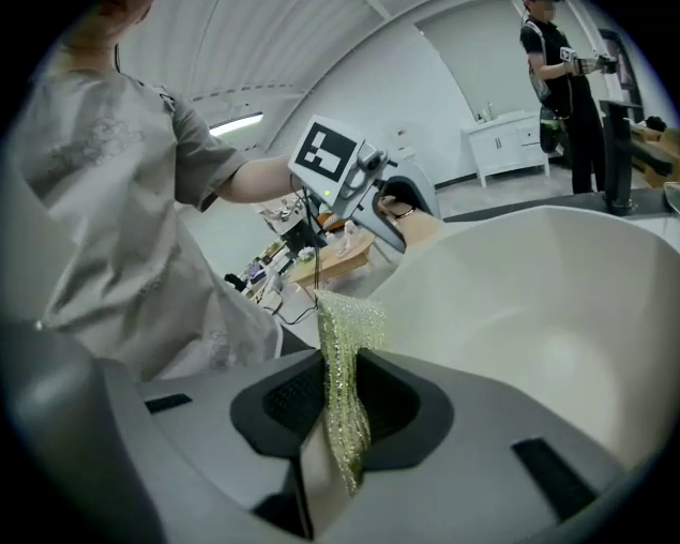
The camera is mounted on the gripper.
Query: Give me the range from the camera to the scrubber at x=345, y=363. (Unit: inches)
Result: around 3.5 inches
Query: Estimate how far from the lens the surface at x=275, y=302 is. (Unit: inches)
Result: around 96.1 inches
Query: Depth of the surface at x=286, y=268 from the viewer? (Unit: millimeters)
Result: around 3463 millimeters
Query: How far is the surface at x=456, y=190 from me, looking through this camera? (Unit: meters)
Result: around 2.003 meters
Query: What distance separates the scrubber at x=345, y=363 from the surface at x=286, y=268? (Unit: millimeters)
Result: around 3575 millimeters
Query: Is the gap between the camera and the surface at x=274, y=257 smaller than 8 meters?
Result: yes
